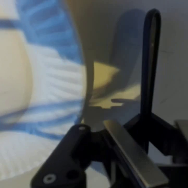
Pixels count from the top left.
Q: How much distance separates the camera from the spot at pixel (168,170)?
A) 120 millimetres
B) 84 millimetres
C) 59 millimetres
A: B)
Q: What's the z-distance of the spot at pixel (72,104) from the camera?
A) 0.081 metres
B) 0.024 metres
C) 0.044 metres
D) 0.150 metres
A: D)
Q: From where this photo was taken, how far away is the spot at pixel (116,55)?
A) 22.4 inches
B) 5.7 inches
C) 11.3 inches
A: B)
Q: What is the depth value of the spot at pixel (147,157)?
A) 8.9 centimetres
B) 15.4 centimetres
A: A)
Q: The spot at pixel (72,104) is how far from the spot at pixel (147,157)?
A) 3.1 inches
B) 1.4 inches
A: A)
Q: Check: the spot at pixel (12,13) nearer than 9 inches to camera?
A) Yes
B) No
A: A)
